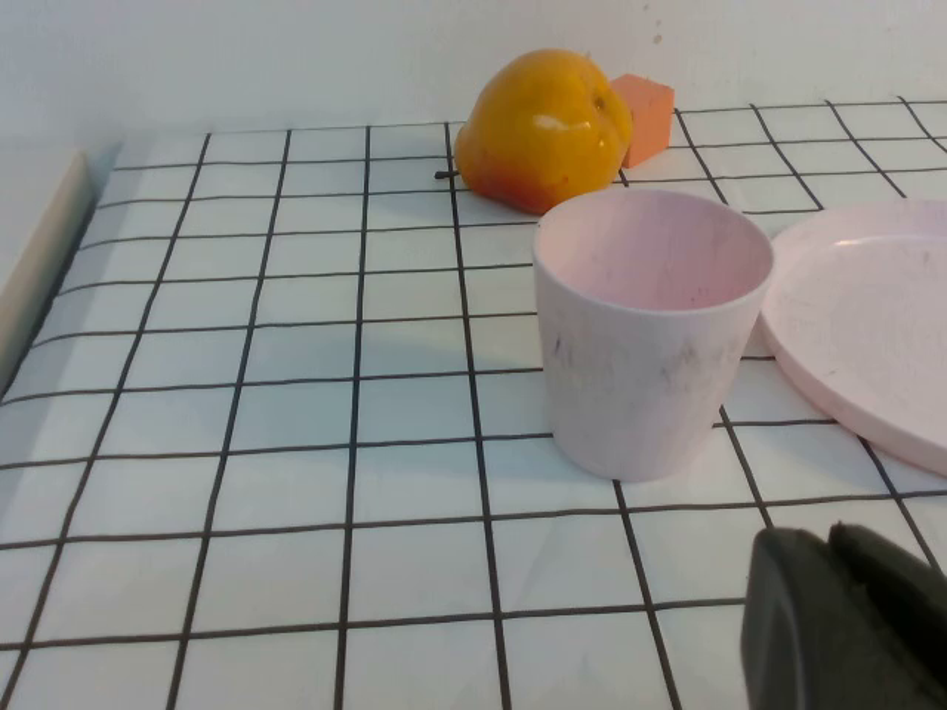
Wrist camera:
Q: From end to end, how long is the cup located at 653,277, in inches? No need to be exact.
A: 4 in.
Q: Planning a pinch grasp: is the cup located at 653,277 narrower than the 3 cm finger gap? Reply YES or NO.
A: NO.
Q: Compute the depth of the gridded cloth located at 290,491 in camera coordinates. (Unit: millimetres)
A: 326 mm.
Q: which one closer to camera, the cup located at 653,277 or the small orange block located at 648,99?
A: The cup.
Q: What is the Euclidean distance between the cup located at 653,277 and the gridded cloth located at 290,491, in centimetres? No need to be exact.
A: 16 cm.
